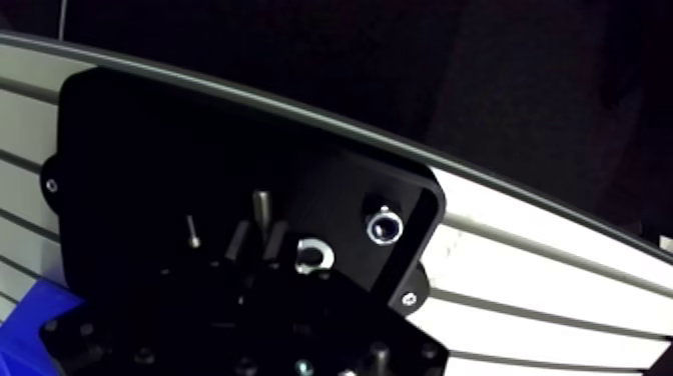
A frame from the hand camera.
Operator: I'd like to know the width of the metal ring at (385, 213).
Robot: 18 mm
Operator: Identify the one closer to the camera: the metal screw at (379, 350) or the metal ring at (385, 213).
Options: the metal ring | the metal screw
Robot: the metal screw
